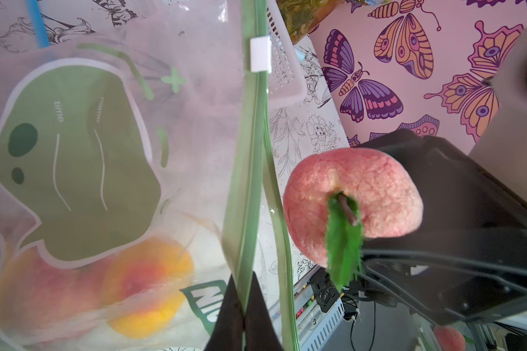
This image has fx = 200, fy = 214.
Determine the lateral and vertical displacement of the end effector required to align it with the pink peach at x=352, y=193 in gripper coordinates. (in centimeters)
right by 5.5 cm and up by 3.1 cm

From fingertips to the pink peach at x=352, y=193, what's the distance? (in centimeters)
6.7 cm

